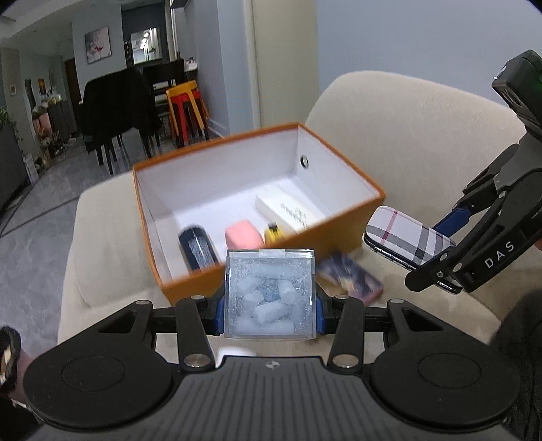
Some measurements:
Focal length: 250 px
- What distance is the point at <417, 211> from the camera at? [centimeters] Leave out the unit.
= 37.9
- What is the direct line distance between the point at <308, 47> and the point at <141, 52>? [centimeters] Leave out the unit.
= 349.6
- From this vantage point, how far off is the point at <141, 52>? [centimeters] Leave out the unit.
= 323.4
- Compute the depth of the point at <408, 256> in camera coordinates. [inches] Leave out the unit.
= 7.0
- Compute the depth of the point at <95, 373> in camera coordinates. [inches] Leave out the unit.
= 1.8
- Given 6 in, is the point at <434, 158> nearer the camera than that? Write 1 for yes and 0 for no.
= 0
